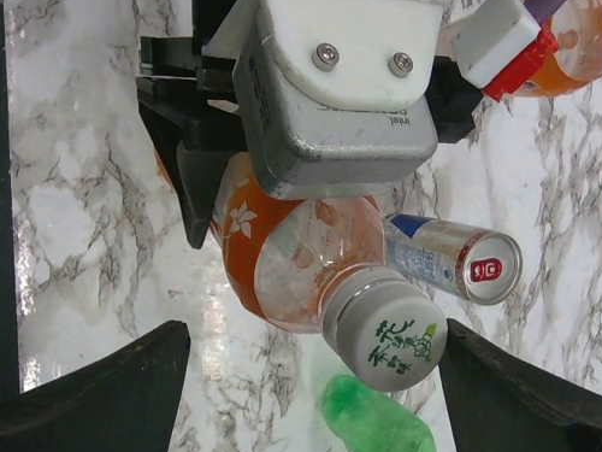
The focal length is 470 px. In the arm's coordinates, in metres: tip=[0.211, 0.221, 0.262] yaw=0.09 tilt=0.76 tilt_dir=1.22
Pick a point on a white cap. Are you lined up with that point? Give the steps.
White cap: at (389, 334)
Going straight down, the gripper lands at: (310, 330)
Error right in the picture ≈ 0.013 m
Error up in the picture ≈ 0.005 m
Picture right, in the arm's axes = (cos(yaw), sin(yaw)) = (cos(0.09), sin(0.09)) = (0.996, 0.090)
Picture up, in the arm's axes = (-sin(yaw), cos(yaw)) = (-0.090, 0.996)
Move = error right * picture right + error up * picture up = 0.013 * (0.996, 0.090) + 0.005 * (-0.090, 0.996) = (0.012, 0.006) m
Target = tip + move = (0.211, 0.221) + (0.012, 0.006) = (0.223, 0.227) m
Distance to move = sqrt(0.012^2 + 0.006^2) = 0.013 m
Lined up (within 0.02 m)? 0.013 < 0.02, so yes
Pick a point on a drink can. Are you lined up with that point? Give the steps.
Drink can: at (456, 258)
Going straight down, the gripper lands at: (310, 330)
Error right in the picture ≈ 0.149 m
Error up in the picture ≈ -0.009 m, after correcting for the viewing angle (in raw pixels, the point is above the landing spot)
Picture right, in the arm's axes = (cos(yaw), sin(yaw)) = (cos(0.09), sin(0.09)) = (0.996, 0.090)
Picture up, in the arm's axes = (-sin(yaw), cos(yaw)) = (-0.090, 0.996)
Move = error right * picture right + error up * picture up = 0.149 * (0.996, 0.090) + (-0.009) * (-0.090, 0.996) = (0.149, 0.004) m
Target = tip + move = (0.211, 0.221) + (0.149, 0.004) = (0.360, 0.225) m
Distance to move = sqrt(0.149^2 + 0.004^2) = 0.149 m
Lined up (within 0.02 m)? 0.149 >= 0.02, so no
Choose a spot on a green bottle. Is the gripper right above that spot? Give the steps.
Green bottle: at (377, 430)
Going straight down, the gripper lands at: (310, 330)
Error right in the picture ≈ 0.110 m
Error up in the picture ≈ -0.148 m
Picture right, in the arm's axes = (cos(yaw), sin(yaw)) = (cos(0.09), sin(0.09)) = (0.996, 0.090)
Picture up, in the arm's axes = (-sin(yaw), cos(yaw)) = (-0.090, 0.996)
Move = error right * picture right + error up * picture up = 0.110 * (0.996, 0.090) + (-0.148) * (-0.090, 0.996) = (0.123, -0.138) m
Target = tip + move = (0.211, 0.221) + (0.123, -0.138) = (0.334, 0.083) m
Distance to move = sqrt(0.123^2 + (-0.138)^2) = 0.185 m
Lined up (within 0.02 m)? 0.185 >= 0.02, so no
